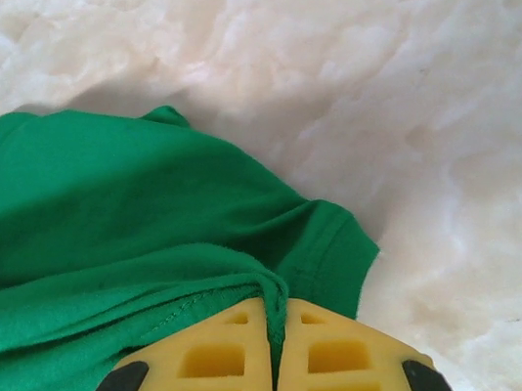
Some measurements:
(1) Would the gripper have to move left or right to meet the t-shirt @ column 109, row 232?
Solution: left
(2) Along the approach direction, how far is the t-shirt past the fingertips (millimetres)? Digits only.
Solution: 115
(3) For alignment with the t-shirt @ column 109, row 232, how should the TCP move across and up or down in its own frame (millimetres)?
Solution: left 91, then down 52
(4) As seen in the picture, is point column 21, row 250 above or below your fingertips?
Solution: above
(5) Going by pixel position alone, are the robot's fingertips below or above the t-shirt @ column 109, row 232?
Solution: below
